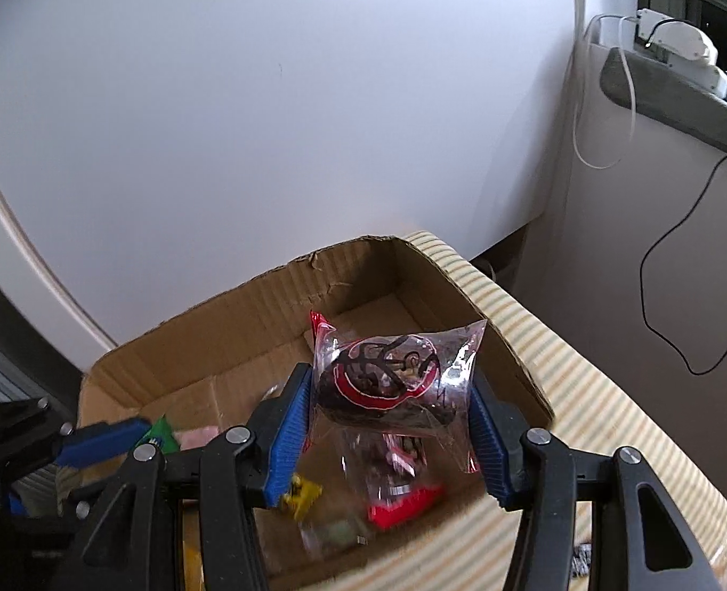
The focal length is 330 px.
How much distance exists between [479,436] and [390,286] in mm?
175

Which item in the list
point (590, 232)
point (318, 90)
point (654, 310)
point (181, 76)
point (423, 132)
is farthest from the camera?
point (590, 232)

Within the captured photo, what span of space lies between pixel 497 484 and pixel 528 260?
24.06 inches

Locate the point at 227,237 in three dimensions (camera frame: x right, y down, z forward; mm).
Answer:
(-105, -44, 234)

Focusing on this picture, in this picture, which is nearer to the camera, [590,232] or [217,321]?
[217,321]

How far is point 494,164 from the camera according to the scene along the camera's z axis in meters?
0.353

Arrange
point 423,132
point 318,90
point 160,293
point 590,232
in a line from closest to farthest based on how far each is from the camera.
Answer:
point 318,90 < point 160,293 < point 423,132 < point 590,232

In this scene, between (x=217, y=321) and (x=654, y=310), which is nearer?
(x=217, y=321)

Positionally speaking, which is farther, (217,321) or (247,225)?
(247,225)

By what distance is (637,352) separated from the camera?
39.5 centimetres

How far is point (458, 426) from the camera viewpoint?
0.092 m

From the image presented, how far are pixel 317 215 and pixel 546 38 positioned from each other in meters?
0.350

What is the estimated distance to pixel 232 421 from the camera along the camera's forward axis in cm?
20.4

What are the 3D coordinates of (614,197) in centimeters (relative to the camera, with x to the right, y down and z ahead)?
(35.3, -13.8, 34.9)

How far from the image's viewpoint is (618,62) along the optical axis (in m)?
0.240

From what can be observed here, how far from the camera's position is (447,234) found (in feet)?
1.290

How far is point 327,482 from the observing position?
0.563 ft

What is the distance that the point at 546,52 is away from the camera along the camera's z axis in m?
0.271

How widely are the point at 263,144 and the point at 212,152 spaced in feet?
0.120

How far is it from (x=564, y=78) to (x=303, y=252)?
1.366ft

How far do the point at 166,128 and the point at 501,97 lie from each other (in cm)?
32.5

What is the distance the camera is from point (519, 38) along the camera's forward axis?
9.58 inches

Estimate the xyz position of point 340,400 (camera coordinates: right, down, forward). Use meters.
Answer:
(-0.007, 0.032, 0.097)
